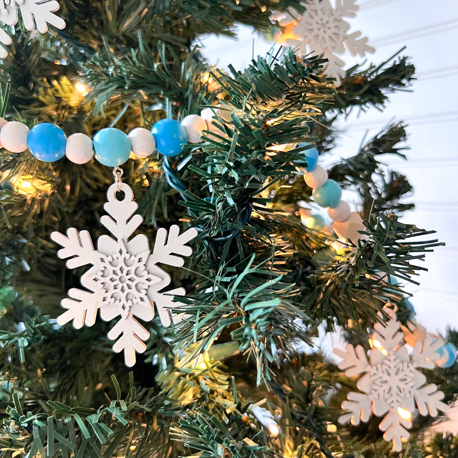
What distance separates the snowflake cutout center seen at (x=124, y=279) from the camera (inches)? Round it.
I'd estimate 12in.

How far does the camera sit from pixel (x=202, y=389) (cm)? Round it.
Depth: 33cm.

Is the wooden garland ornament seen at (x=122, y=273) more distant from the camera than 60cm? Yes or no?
no

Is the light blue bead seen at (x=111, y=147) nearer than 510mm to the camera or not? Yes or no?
yes

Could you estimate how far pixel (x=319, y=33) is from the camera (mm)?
Maybe 397mm.

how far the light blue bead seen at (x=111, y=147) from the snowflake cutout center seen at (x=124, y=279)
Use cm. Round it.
Around 7cm, point to point.

